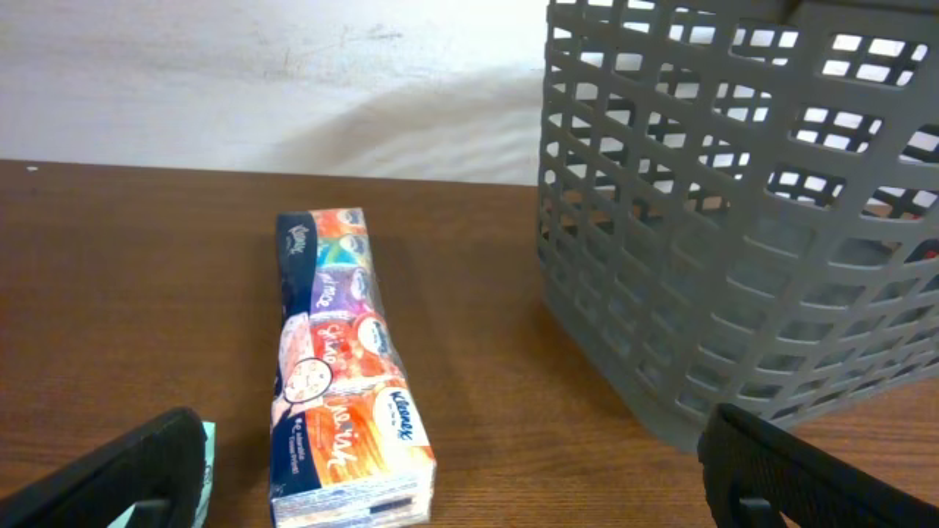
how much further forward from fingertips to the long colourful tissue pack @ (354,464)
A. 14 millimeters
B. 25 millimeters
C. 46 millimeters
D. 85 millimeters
D
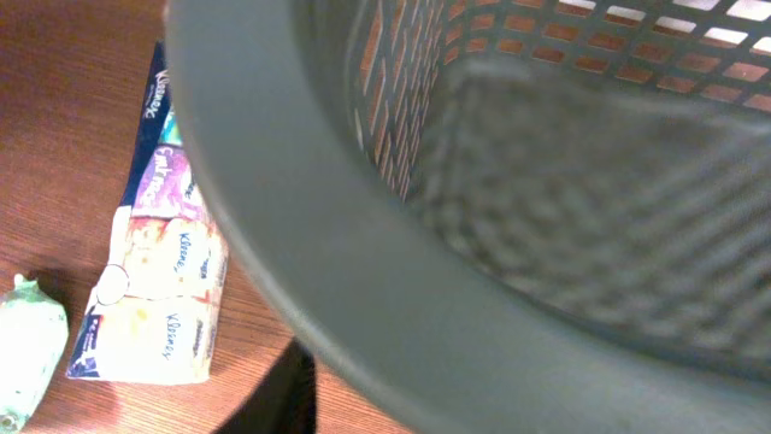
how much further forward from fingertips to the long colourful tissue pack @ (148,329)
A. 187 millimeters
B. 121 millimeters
B
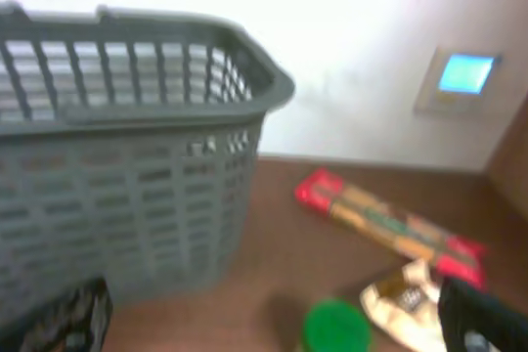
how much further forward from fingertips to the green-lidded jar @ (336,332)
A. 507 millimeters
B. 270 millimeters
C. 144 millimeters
C
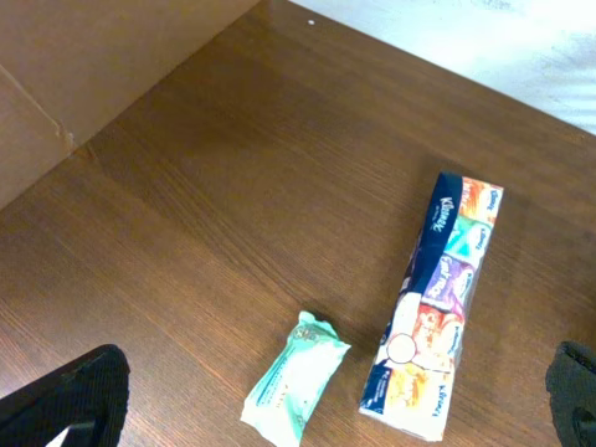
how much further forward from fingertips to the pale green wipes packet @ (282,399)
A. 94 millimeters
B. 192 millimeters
B
